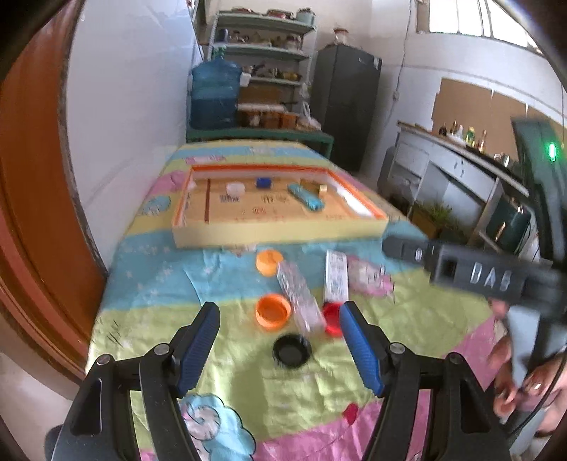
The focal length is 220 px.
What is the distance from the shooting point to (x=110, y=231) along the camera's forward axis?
213 millimetres

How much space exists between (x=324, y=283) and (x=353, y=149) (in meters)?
2.337

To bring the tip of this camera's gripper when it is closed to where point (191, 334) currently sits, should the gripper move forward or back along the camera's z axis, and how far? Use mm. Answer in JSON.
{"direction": "back", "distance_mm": 50}

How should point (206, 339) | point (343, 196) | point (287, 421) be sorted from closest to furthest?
point (206, 339) < point (287, 421) < point (343, 196)

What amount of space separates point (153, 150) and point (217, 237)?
0.330m

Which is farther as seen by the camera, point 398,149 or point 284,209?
point 398,149

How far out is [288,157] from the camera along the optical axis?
0.629m

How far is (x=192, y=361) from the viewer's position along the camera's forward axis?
72 millimetres

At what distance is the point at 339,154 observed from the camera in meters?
2.137

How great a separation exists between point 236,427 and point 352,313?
4.30 inches

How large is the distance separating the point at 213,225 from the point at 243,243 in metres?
0.045

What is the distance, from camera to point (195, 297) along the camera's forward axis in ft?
0.626

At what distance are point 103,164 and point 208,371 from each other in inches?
10.15

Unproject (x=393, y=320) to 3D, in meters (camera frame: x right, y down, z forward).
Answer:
(0.116, 0.075, 0.194)

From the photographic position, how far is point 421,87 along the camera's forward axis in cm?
132.3

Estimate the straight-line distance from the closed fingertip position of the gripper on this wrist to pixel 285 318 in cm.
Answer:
5.7

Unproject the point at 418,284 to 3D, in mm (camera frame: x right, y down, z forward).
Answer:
(180, 48, 242)

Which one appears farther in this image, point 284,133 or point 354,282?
point 284,133

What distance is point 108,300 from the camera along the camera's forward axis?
0.165 metres

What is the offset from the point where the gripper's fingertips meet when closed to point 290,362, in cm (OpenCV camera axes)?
(0.7, 5.3, 2.0)

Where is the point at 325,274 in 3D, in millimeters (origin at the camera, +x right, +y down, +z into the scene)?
(48, 29, 232)

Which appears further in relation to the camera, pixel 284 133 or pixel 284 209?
pixel 284 133

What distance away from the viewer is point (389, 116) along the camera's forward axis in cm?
183.2

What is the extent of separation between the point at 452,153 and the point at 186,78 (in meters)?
1.447

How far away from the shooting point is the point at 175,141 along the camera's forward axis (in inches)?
24.85

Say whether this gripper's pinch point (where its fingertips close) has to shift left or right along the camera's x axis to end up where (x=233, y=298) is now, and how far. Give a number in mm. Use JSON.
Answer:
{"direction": "left", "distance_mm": 45}

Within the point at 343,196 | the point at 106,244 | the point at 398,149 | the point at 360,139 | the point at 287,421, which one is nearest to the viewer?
the point at 287,421
